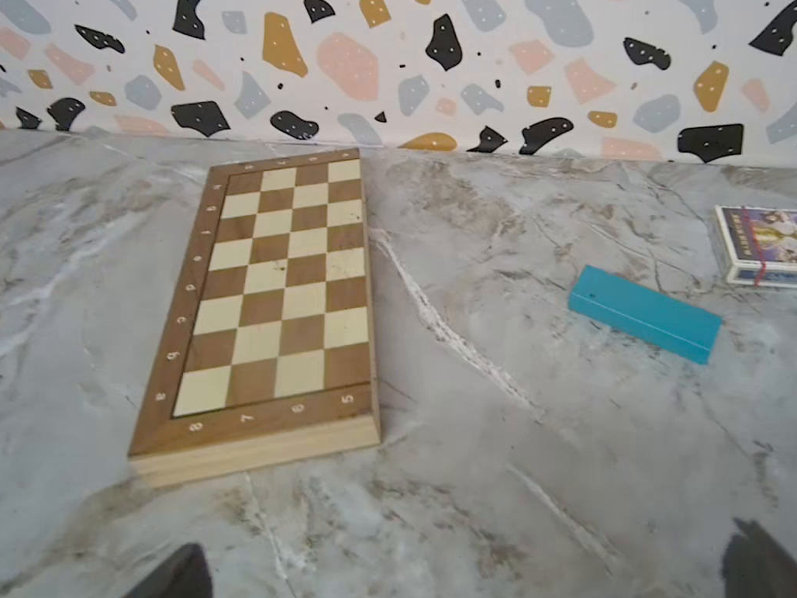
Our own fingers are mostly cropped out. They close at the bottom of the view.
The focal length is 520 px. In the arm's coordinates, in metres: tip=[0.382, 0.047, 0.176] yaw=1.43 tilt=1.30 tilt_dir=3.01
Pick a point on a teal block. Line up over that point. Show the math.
Teal block: pixel (669, 323)
Going straight down, the gripper lands: below the picture
Error right in the picture ≈ 0.117 m
Error up in the picture ≈ 0.182 m
Picture right, in the arm's axes = (cos(yaw), sin(yaw)) = (cos(1.43), sin(1.43)) = (0.140, 0.990)
Picture up, in the arm's axes = (-sin(yaw), cos(yaw)) = (-0.990, 0.140)
Move = error right * picture right + error up * picture up = 0.117 * (0.140, 0.990) + 0.182 * (-0.990, 0.140) = (-0.164, 0.141) m
Goal = tip + move = (0.382, 0.047) + (-0.164, 0.141) = (0.218, 0.188) m
Length of the move = sqrt((-0.164)^2 + 0.141^2) = 0.216 m
Already lined up (within 0.02 m)? 0.216 >= 0.02, so no
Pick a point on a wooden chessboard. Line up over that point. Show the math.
Wooden chessboard: pixel (260, 391)
Going straight down, the gripper lands: below the picture
Error right in the picture ≈ -0.115 m
Error up in the picture ≈ 0.129 m
Picture right, in the arm's axes = (cos(yaw), sin(yaw)) = (cos(1.43), sin(1.43)) = (0.140, 0.990)
Picture up, in the arm's axes = (-sin(yaw), cos(yaw)) = (-0.990, 0.140)
Move = error right * picture right + error up * picture up = -0.115 * (0.140, 0.990) + 0.129 * (-0.990, 0.140) = (-0.144, -0.096) m
Goal = tip + move = (0.382, 0.047) + (-0.144, -0.096) = (0.238, -0.049) m
Length of the move = sqrt((-0.144)^2 + (-0.096)^2) = 0.173 m
Already lined up (within 0.02 m)? 0.173 >= 0.02, so no
